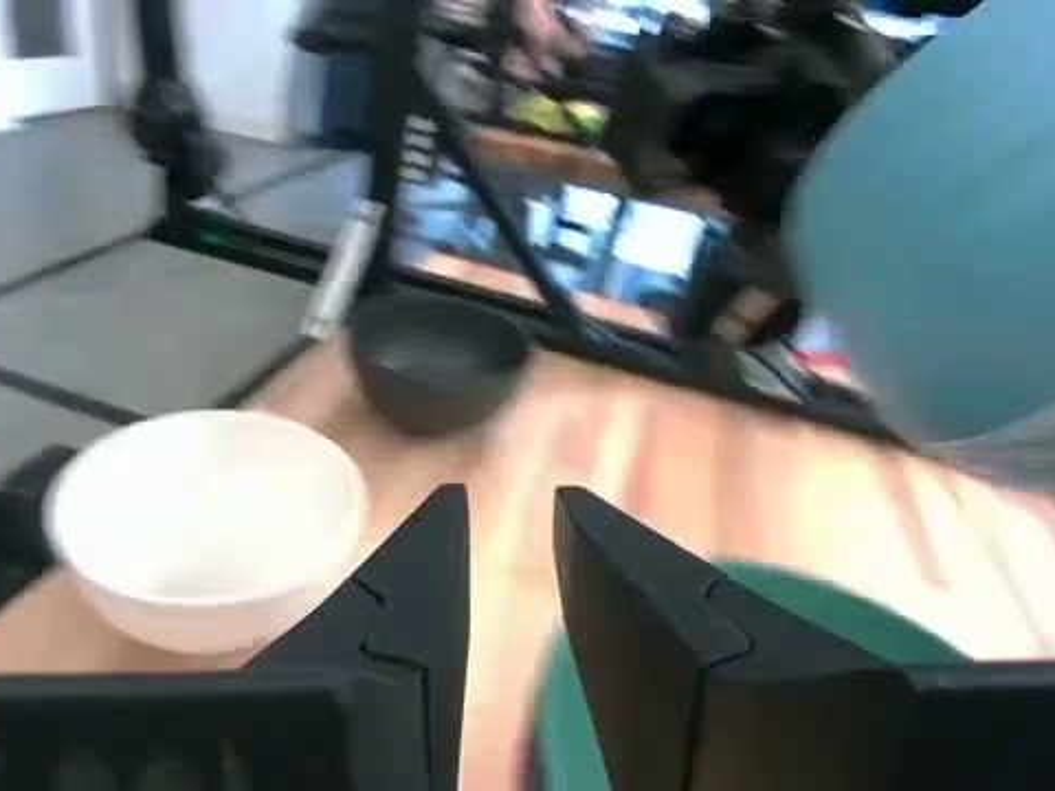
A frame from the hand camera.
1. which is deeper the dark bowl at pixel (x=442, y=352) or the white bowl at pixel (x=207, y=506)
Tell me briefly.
Looks like the dark bowl.
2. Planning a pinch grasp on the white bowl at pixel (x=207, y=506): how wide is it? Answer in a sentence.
My estimate is 14.1 cm.
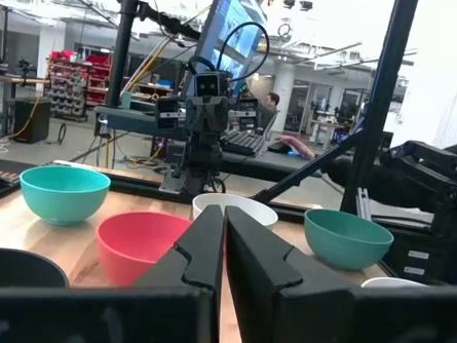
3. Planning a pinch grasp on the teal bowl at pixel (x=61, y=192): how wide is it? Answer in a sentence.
My estimate is 10.8 cm.
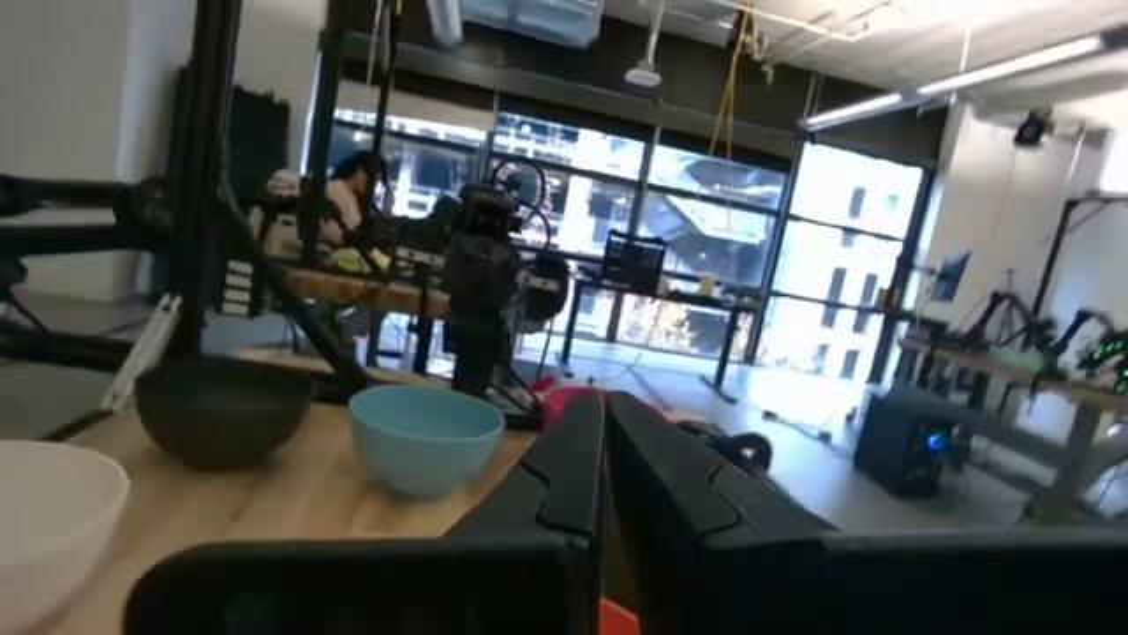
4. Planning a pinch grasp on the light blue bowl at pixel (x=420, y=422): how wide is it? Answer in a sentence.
My estimate is 12.6 cm.
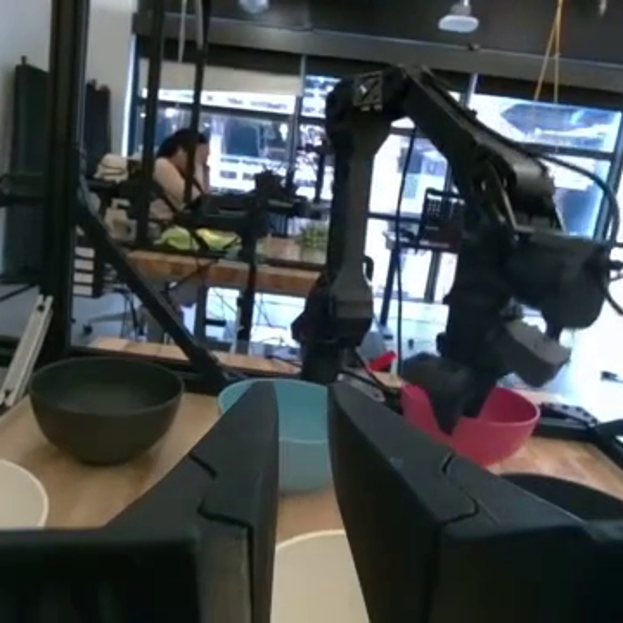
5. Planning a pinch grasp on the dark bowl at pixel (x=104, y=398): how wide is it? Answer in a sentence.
My estimate is 12.8 cm.
